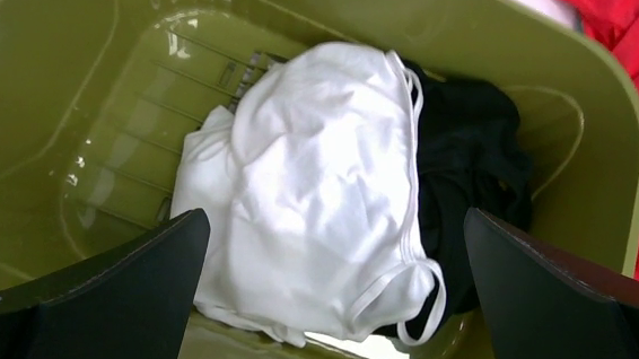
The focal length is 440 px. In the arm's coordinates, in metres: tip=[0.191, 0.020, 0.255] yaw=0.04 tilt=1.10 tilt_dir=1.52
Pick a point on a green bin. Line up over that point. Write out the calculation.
Green bin: pixel (142, 3)
Where the gripper would land: (296, 240)
Offset right in the picture ≈ -0.124 m
Offset up in the picture ≈ 0.182 m
Picture right, in the arm's axes = (cos(yaw), sin(yaw)) = (cos(0.04), sin(0.04)) = (0.999, 0.040)
Picture up, in the arm's axes = (-sin(yaw), cos(yaw)) = (-0.040, 0.999)
Move = offset right × picture right + offset up × picture up = -0.124 × (0.999, 0.040) + 0.182 × (-0.040, 0.999) = (-0.131, 0.177) m
New position = tip + move = (0.191, 0.020) + (-0.131, 0.177) = (0.060, 0.197) m
Length of the move = √((-0.131)² + 0.177²) = 0.220 m
Lined up before the move (within 0.02 m)? 0.220 ≥ 0.02, so no
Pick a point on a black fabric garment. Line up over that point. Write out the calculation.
Black fabric garment: pixel (474, 164)
Where the gripper would land: (296, 240)
Offset right in the picture ≈ 0.124 m
Offset up in the picture ≈ 0.053 m
Picture right, in the arm's axes = (cos(yaw), sin(yaw)) = (cos(0.04), sin(0.04)) = (0.999, 0.040)
Picture up, in the arm's axes = (-sin(yaw), cos(yaw)) = (-0.040, 0.999)
Move = offset right × picture right + offset up × picture up = 0.124 × (0.999, 0.040) + 0.053 × (-0.040, 0.999) = (0.122, 0.058) m
New position = tip + move = (0.191, 0.020) + (0.122, 0.058) = (0.313, 0.078) m
Length of the move = √(0.122² + 0.058²) = 0.135 m
Lined up before the move (within 0.02 m)? 0.135 ≥ 0.02, so no
